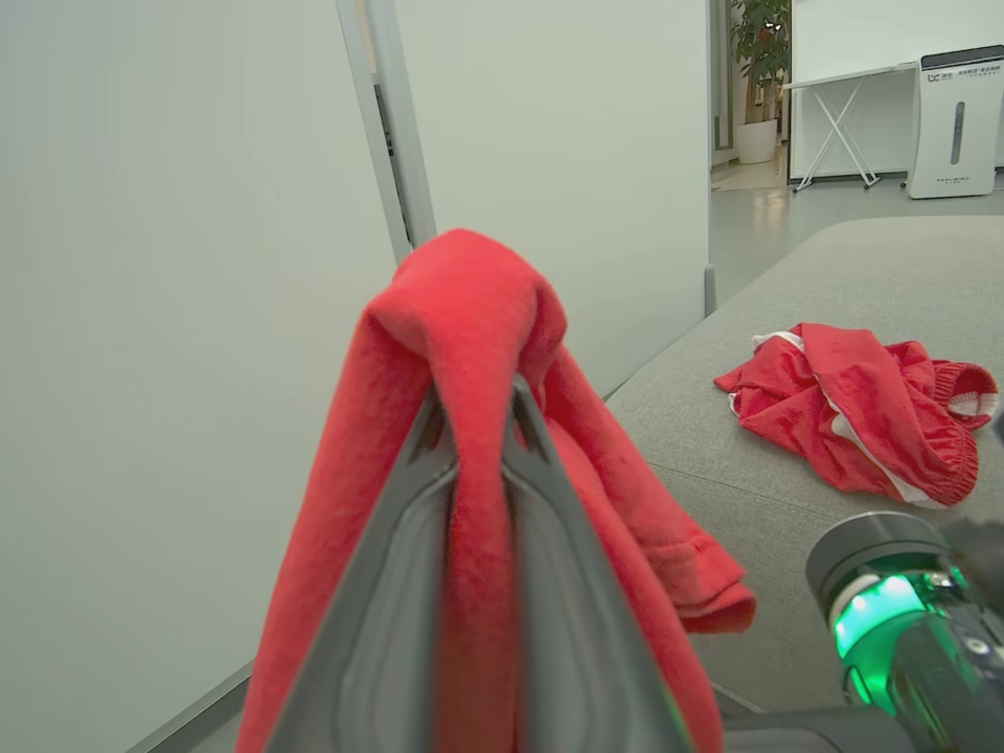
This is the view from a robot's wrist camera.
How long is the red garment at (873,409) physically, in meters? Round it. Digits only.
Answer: 0.21
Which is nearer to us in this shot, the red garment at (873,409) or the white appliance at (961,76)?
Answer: red garment
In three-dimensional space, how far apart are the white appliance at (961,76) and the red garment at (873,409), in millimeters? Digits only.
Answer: 3283
